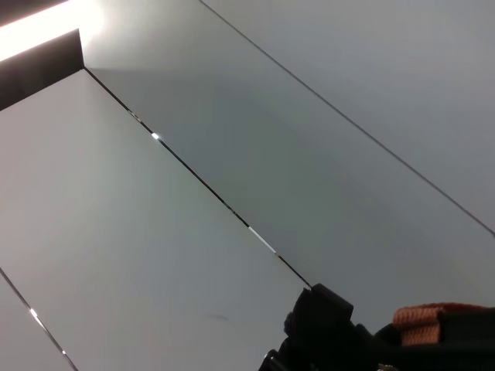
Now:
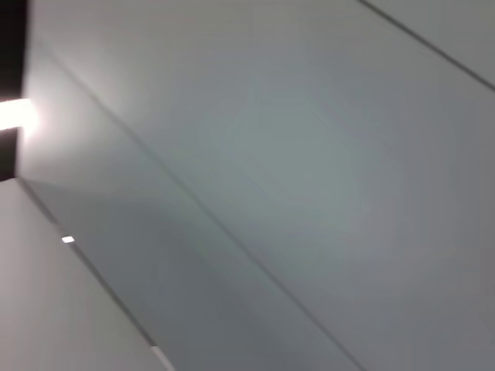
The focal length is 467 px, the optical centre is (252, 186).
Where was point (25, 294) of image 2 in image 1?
[118, 183]
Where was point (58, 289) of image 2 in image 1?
[149, 176]
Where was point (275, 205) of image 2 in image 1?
[371, 43]
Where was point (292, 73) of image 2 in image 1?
out of view
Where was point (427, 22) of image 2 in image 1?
out of view
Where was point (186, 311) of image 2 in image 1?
[278, 185]
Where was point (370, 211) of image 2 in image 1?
out of view
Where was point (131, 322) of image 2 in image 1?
[225, 201]
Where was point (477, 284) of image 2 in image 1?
out of view
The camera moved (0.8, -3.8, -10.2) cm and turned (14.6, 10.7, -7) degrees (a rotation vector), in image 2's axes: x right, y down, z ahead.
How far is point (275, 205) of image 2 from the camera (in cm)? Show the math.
Match in image 1: (371, 43)
Lens distortion: small
Corrected for the turn = (371, 43) rotated by (-14.6, -10.7, 7) degrees = (287, 178)
Parallax in y = 178 - 205 = -27 px
Pixels from centre = 178 - 186 = -8 px
Depth = (focal length × move down - pixels from centre × move ahead) / parallax = (467 × (-3.8) - (-8) × (-10.2)) / (-27) = (-1774.6 - 81.6) / (-27) = -1856.2 / (-27) = 68.7 cm
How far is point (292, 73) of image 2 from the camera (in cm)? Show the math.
Match in image 1: out of view, so can't triangulate
Depth by eye ≈ 59.9 cm
